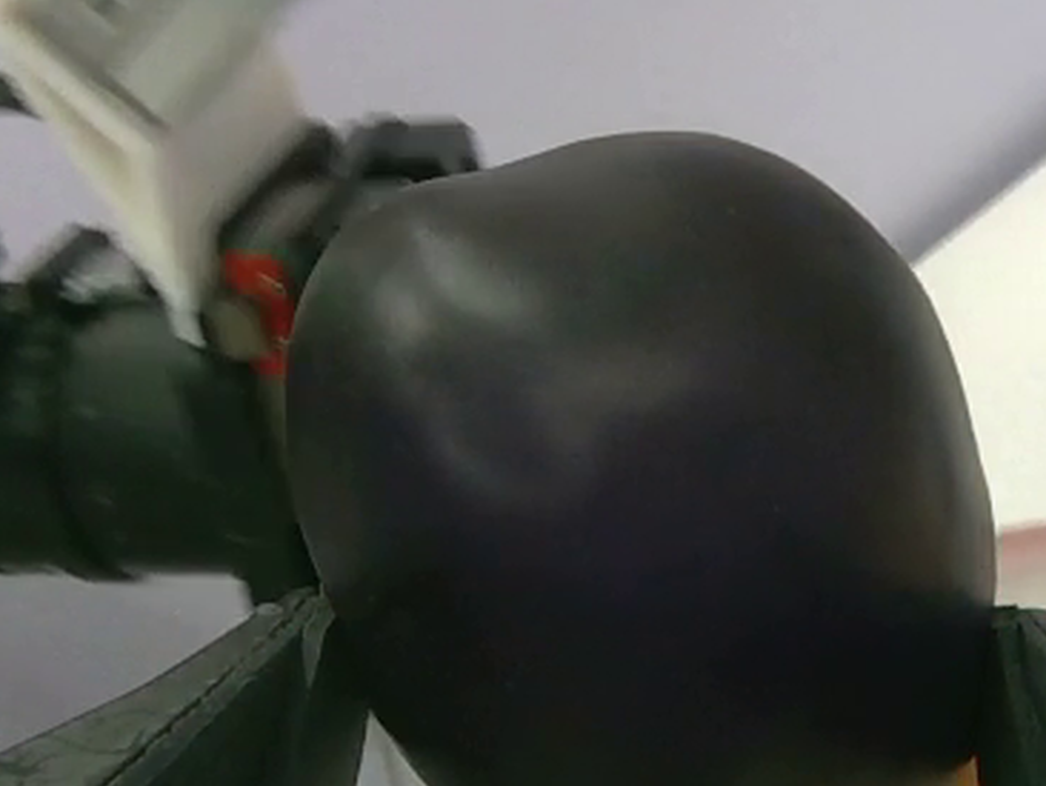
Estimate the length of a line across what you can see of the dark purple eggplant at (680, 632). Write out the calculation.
True size ≈ 6.9 cm
Edges: (377, 713), (993, 549)
Size in the image = √((993 - 377)² + (713 - 549)²) = 637 px
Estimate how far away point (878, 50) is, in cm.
68.8
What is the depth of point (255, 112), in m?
0.19
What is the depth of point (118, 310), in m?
0.21
